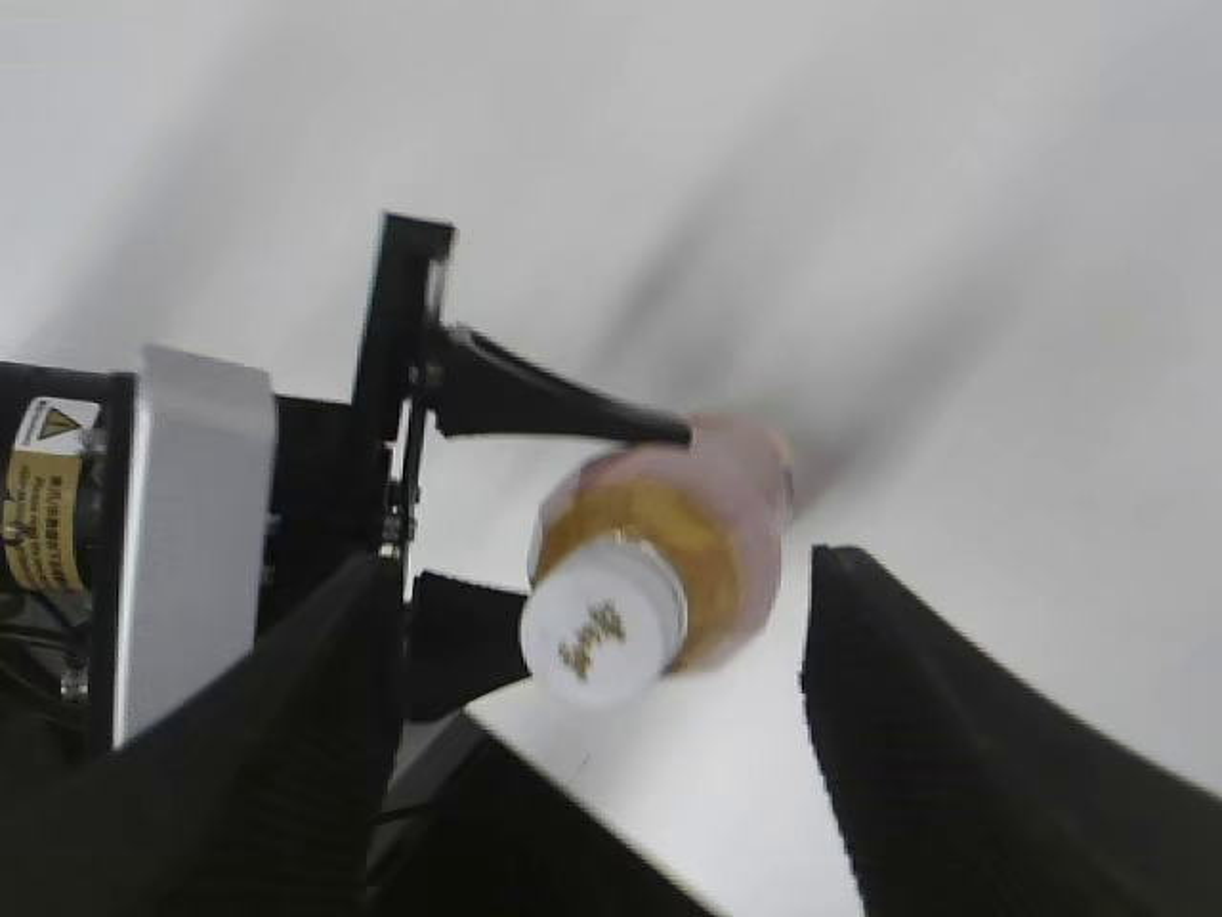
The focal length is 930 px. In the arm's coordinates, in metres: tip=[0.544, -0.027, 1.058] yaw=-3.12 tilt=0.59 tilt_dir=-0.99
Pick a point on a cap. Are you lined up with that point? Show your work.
Cap: pixel (602, 619)
Going straight down, the gripper lands at: (755, 553)
Error right in the picture ~ -0.021 m
Error up in the picture ~ -0.010 m
Picture right, in the arm's axes = (cos(yaw), sin(yaw)) = (cos(-3.12), sin(-3.12)) = (-1.000, -0.022)
Picture up, in the arm's axes = (-sin(yaw), cos(yaw)) = (0.022, -1.000)
Move = error right * picture right + error up * picture up = -0.021 * (-1.000, -0.022) + (-0.010) * (0.022, -1.000) = (0.021, 0.010) m
New position = tip + move = (0.544, -0.027) + (0.021, 0.010) = (0.565, -0.017) m
Distance to move = sqrt(0.021**2 + 0.010**2) = 0.023 m
Lined up (within 0.02 m)? 0.023 >= 0.02, so no
